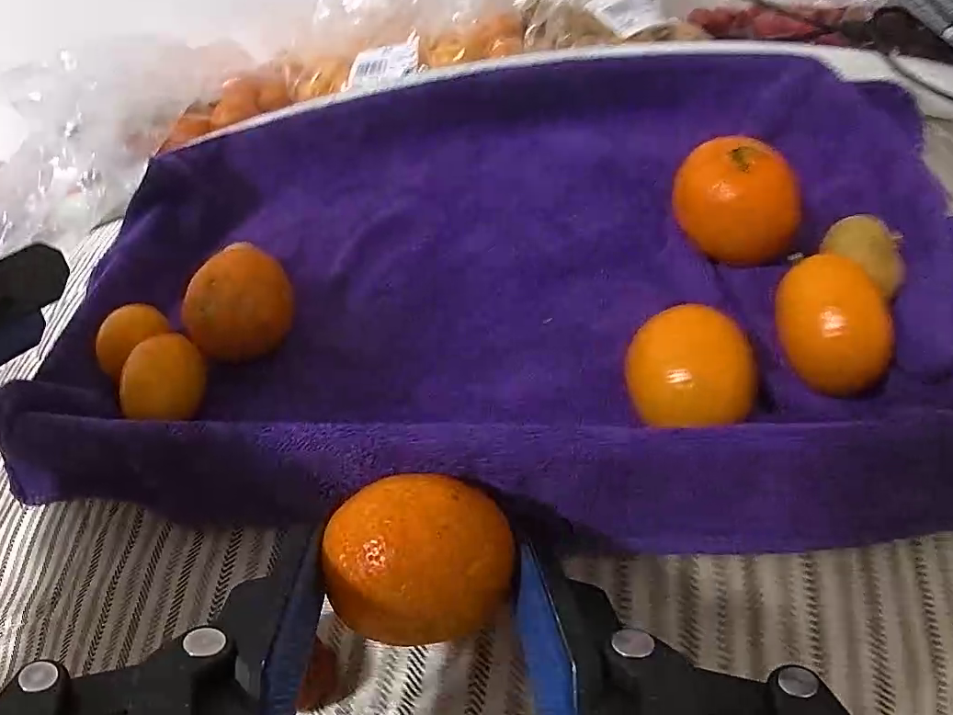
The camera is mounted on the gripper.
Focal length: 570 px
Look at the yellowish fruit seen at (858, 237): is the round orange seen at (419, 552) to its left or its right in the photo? left
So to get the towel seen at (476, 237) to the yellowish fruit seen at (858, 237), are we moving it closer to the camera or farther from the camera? closer
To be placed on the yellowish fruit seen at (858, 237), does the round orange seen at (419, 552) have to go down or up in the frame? up
